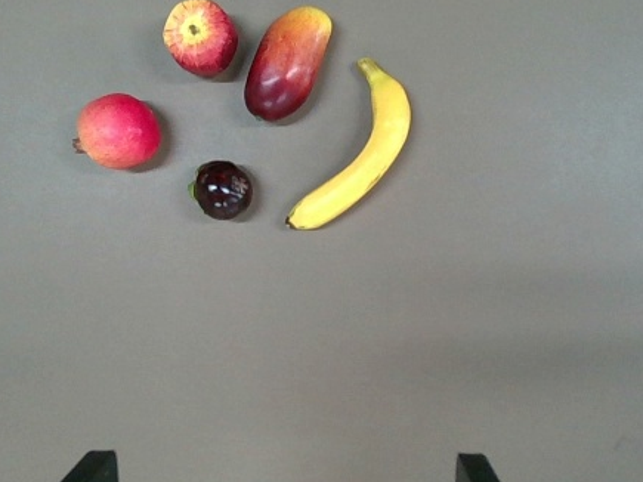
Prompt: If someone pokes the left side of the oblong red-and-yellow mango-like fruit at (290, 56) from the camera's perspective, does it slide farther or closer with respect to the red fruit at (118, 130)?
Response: farther

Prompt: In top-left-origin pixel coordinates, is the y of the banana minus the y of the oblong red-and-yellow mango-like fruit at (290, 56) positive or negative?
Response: positive

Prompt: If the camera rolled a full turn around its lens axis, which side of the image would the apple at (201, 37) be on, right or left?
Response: left

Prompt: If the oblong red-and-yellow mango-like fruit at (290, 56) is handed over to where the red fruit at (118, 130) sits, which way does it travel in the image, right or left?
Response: left

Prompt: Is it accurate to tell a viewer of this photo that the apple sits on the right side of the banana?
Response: no

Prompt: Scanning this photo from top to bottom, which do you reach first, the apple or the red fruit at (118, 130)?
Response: the apple

